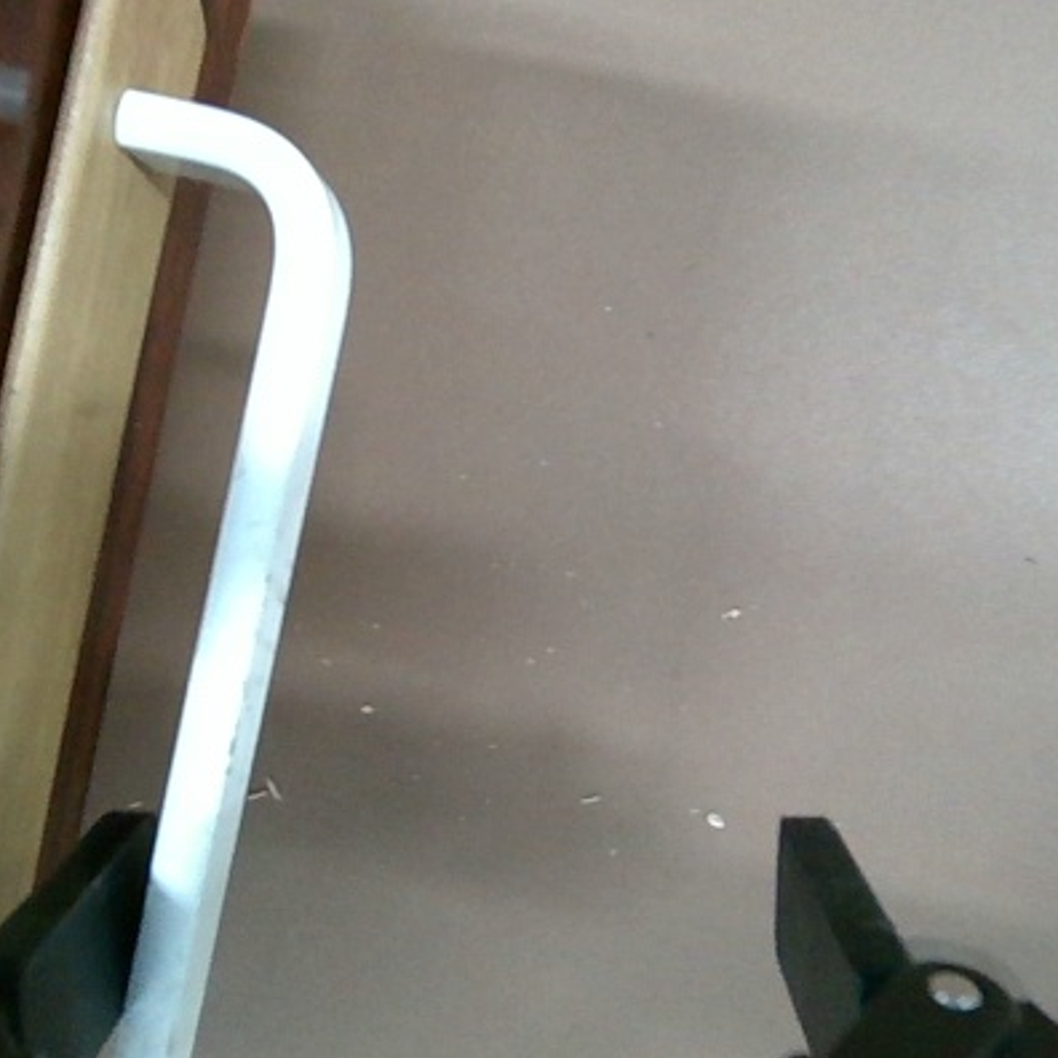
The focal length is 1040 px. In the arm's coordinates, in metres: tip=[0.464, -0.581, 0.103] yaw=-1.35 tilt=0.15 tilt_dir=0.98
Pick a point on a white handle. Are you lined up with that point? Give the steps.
White handle: pixel (212, 145)
Spot straight below the gripper: (542, 719)
Gap right in the picture ≈ -0.026 m
Gap up in the picture ≈ 0.105 m
Picture right, in the arm's axes = (cos(yaw), sin(yaw)) = (cos(-1.35), sin(-1.35)) = (0.219, -0.976)
Picture up, in the arm's axes = (-sin(yaw), cos(yaw)) = (0.976, 0.219)
Move = gap right × picture right + gap up × picture up = -0.026 × (0.219, -0.976) + 0.105 × (0.976, 0.219) = (0.097, 0.048) m
New position = tip + move = (0.464, -0.581) + (0.097, 0.048) = (0.561, -0.533) m
Distance to move = √(0.097² + 0.048²) = 0.108 m
Lined up (within 0.02 m)? 0.108 ≥ 0.02, so no
